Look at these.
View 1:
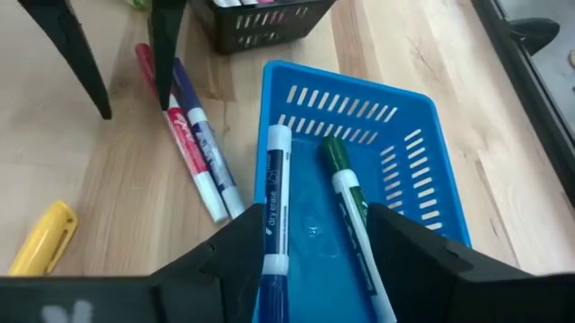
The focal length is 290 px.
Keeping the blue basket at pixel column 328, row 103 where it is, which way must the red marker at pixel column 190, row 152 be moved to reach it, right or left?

right

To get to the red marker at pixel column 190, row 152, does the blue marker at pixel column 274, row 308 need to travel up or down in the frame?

up

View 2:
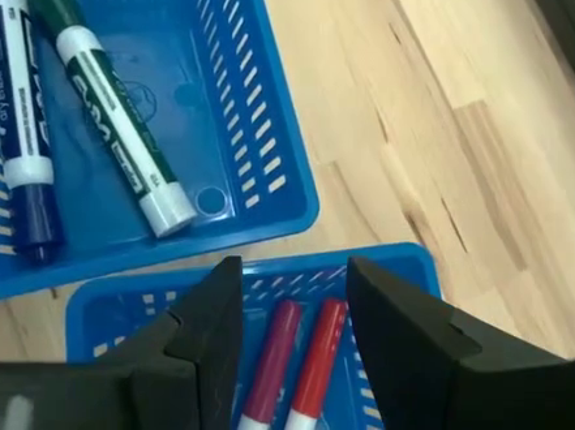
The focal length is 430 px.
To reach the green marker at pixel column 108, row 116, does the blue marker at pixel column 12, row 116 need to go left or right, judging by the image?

right

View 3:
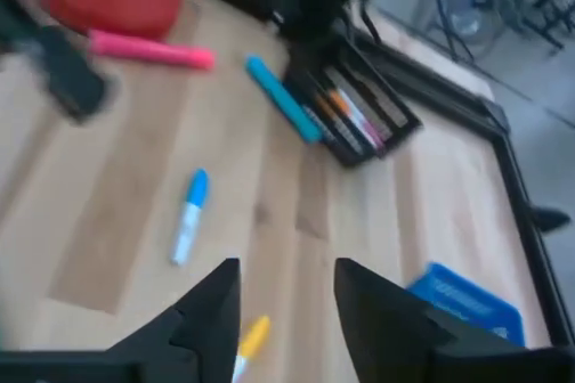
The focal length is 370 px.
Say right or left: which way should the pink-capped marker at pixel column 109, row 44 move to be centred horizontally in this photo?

right

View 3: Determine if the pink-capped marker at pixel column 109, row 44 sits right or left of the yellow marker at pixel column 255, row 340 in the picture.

left

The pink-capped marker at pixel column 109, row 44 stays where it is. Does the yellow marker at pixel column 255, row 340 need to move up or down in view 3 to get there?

up

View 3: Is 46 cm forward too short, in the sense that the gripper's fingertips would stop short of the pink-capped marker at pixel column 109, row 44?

no

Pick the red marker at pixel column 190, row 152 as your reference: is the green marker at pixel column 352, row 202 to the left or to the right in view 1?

right

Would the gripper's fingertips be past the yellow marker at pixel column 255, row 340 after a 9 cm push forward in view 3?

no

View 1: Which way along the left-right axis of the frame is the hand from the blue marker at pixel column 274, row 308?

right

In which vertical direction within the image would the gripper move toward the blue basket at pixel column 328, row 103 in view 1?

up

